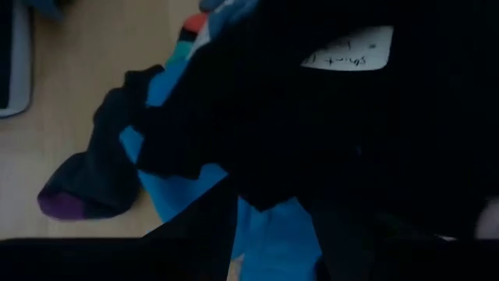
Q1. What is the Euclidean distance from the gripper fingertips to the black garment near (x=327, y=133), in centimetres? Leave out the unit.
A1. 3.2

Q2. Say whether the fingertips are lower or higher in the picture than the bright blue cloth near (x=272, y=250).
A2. Higher

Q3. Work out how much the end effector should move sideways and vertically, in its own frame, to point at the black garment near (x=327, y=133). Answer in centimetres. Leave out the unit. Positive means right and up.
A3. [2.3, 2.2]

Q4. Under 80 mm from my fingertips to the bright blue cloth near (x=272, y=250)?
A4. Yes

